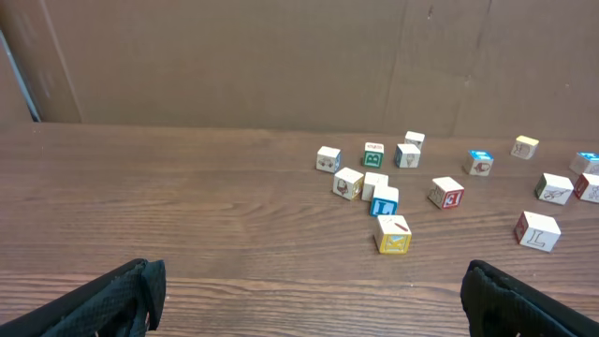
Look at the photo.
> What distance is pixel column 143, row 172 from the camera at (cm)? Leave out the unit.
46.6
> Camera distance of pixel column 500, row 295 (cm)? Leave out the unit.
7.2
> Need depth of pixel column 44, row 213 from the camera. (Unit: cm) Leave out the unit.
37.2
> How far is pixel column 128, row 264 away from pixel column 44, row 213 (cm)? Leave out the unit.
39.0
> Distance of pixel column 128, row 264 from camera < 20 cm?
Yes.
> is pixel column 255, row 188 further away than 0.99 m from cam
No.
